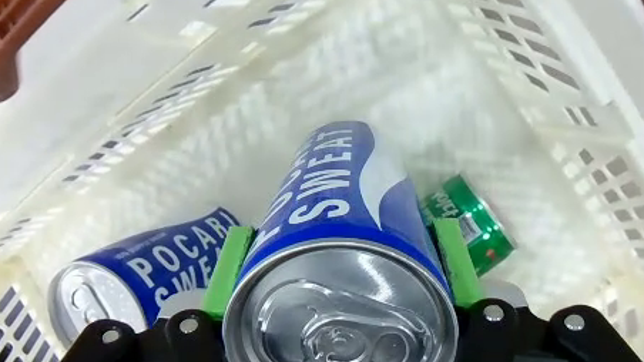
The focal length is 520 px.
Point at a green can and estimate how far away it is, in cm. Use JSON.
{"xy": [490, 244], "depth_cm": 23.8}
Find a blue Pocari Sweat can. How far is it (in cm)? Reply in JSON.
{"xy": [341, 321], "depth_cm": 10.8}
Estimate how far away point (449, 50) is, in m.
0.288
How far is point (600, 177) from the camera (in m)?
0.213
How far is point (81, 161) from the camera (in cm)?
24.3
